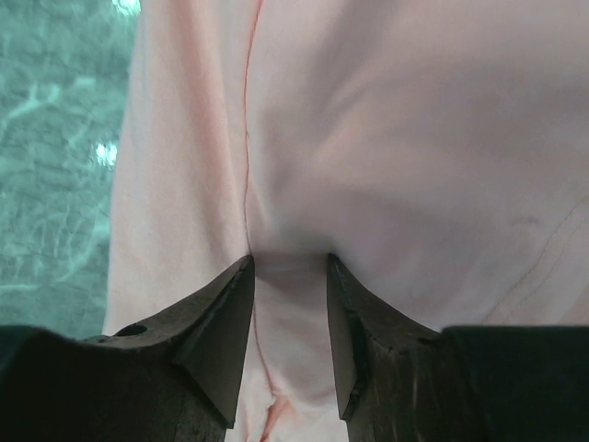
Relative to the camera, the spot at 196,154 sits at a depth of fourteen centimetres.
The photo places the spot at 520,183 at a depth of thirteen centimetres.
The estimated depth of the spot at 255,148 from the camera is thirteen centimetres.
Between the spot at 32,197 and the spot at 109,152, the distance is four centimetres.
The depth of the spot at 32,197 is sixteen centimetres.
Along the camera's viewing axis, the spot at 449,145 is thirteen centimetres out.
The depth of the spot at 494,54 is twelve centimetres.
